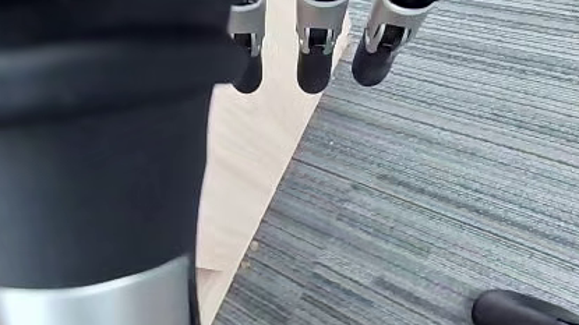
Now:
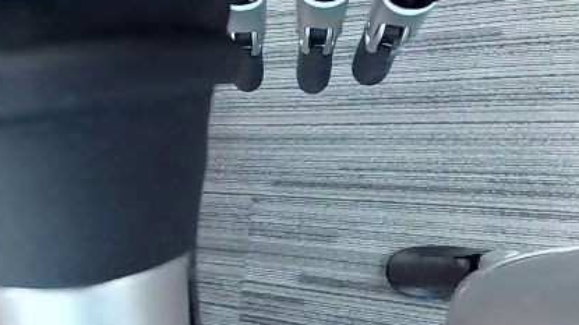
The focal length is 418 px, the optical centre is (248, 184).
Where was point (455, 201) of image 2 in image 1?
[576, 260]
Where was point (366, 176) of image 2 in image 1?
[483, 201]
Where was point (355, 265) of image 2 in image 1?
[439, 288]
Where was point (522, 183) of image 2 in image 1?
out of view
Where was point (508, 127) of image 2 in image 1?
out of view
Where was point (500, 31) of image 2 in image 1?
out of view
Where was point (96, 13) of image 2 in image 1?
on the gripper
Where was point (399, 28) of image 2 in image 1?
on the gripper
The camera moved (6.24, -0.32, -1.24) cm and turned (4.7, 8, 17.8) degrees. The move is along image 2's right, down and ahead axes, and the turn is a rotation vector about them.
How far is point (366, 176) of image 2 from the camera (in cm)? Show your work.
Same point in image 1: (483, 201)
Lens distortion: small
Without the rotation = (483, 201) rotated by (-4.7, -8, -17.8) degrees = (412, 173)
Parallax in x = 412 − 366 = 46 px
Pixels from centre = 412 − 248 = 164 px
Depth = (focal length × move right − pixels from centre × move ahead) ÷ parallax = (418 × 6.24 − 164 × (-1.24)) ÷ 46 = (2608.32 − (-203.36)) ÷ 46 = 2811.68 ÷ 46 = 61.1 cm
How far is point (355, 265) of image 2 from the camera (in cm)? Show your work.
Same point in image 1: (439, 288)
Lens distortion: small
Without the rotation = (439, 288) rotated by (-4.7, -8, -17.8) degrees = (402, 265)
Parallax in x = 402 − 355 = 47 px
Pixels from centre = 402 − 248 = 154 px
Depth = (focal length × move right − pixels from centre × move ahead) ÷ parallax = (418 × 6.24 − 154 × (-1.24)) ÷ 47 = (2608.32 − (-190.96)) ÷ 47 = 2799.28 ÷ 47 = 59.6 cm
